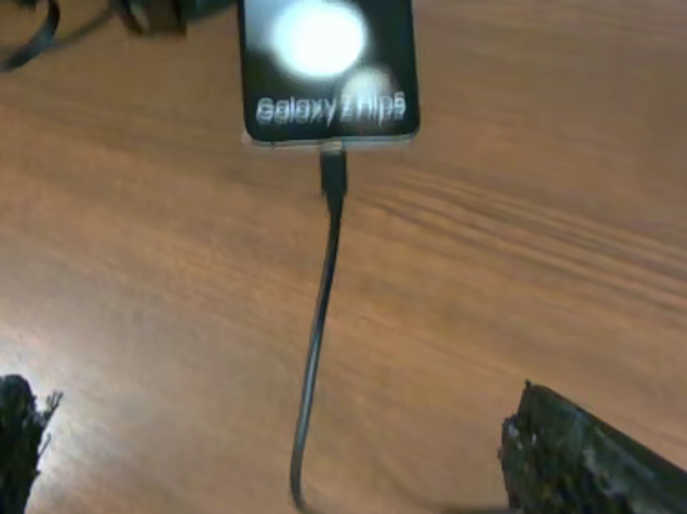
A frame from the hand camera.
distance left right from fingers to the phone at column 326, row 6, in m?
right by 0.019 m

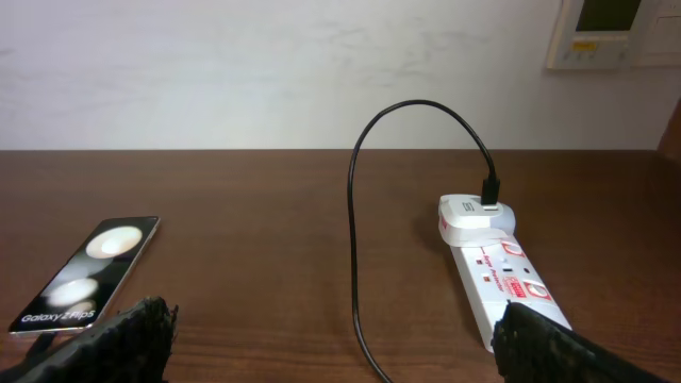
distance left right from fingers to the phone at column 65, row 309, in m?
left by 0.249 m

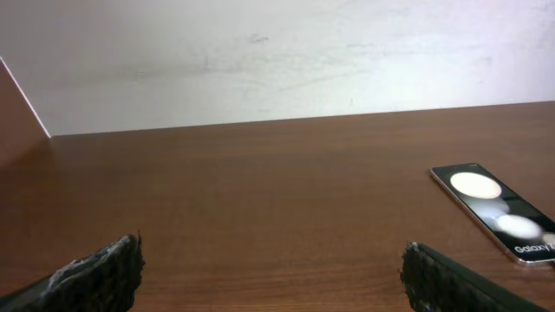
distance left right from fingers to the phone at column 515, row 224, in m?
right by 0.263 m

